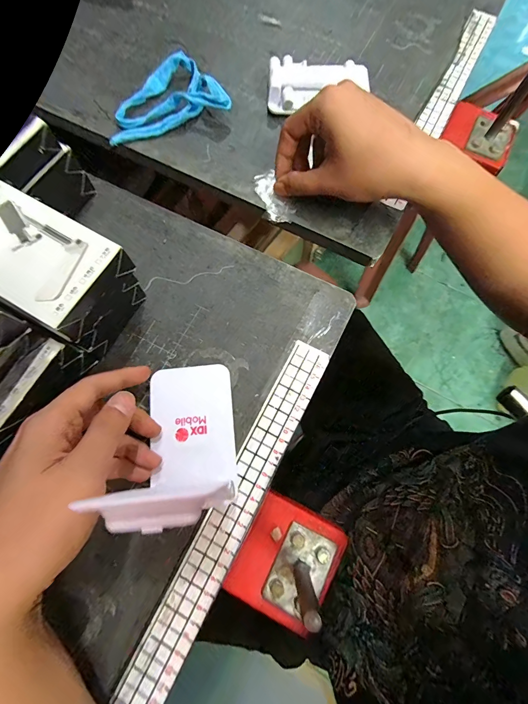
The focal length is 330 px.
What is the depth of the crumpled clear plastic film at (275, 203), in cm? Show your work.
Endpoints: (261, 173), (286, 222)
Actual span ≈ 5.5 cm
Span in pixels = √((286 - 261)² + (222 - 173)²) = 55 px
Distance from the camera = focal length · actual span / span in pixels = 330 · 5.5 / 55 = 33.0 cm
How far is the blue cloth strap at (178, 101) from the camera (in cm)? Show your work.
Endpoints: (109, 144), (231, 99)
Actual span ≈ 13.9 cm
Span in pixels = √((231 - 109)² + (144 - 99)²) = 130 px
Distance from the camera = focal length · actual span / span in pixels = 330 · 13.9 / 130 = 35.3 cm
